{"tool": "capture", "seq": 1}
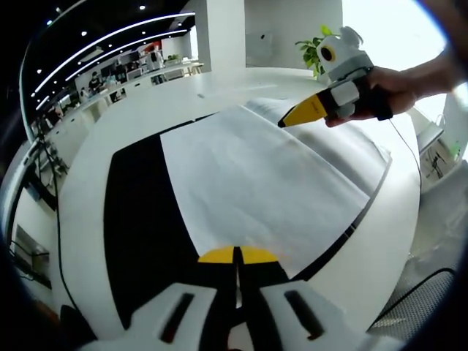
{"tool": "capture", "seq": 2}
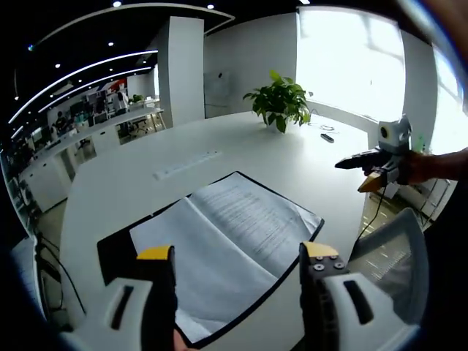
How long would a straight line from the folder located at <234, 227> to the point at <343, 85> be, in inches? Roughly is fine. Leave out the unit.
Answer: 97
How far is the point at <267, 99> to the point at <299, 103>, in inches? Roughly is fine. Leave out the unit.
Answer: 7
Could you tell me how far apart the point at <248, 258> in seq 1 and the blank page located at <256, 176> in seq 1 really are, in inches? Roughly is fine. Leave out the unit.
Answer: 4
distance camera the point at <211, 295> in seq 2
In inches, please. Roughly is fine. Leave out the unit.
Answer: 8
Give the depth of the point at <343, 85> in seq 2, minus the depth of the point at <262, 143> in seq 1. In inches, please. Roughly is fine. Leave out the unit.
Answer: 53
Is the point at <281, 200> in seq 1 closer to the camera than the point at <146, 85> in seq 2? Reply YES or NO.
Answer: YES.
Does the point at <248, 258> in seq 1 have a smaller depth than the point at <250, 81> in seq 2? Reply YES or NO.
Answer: YES.
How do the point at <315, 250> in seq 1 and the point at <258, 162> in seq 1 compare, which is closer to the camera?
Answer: point at <315, 250> in seq 1
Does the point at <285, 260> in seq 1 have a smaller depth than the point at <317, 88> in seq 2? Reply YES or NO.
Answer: YES.
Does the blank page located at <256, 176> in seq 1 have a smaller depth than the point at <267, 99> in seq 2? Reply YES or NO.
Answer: YES.
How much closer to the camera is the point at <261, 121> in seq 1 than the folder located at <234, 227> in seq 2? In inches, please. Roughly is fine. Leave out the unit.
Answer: 2
